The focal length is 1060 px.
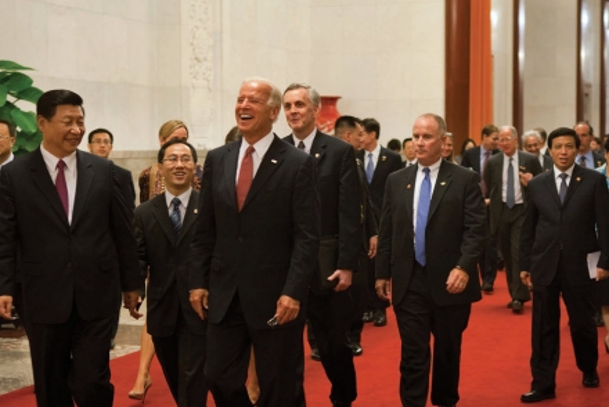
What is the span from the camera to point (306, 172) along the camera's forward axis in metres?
4.31

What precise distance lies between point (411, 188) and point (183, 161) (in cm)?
122

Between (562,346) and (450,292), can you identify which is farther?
(562,346)

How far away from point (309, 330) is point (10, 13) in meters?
4.52

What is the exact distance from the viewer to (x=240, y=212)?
14.0 feet

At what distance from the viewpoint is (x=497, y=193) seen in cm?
1016

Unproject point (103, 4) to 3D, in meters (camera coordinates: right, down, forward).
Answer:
(-2.15, -2.12, 11.48)

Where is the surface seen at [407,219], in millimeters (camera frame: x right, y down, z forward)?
(537, 83, 5491)

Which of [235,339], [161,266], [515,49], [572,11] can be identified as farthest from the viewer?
[572,11]

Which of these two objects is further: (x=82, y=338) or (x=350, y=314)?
(x=350, y=314)

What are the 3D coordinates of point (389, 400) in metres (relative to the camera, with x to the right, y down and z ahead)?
(0.50, 1.16, 6.19)

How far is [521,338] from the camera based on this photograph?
8243 millimetres

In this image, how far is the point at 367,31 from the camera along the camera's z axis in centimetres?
1575

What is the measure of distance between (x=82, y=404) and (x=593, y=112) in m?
23.1

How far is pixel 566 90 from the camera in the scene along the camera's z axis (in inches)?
926

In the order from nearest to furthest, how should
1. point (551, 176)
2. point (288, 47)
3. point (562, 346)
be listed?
point (551, 176)
point (562, 346)
point (288, 47)

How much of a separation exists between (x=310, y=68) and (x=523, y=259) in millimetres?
9929

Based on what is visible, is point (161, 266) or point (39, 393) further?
point (161, 266)

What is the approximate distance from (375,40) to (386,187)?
405 inches

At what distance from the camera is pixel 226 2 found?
12984 millimetres

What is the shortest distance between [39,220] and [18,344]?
400 cm

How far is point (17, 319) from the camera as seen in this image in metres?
8.46

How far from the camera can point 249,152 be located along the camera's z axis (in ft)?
14.3
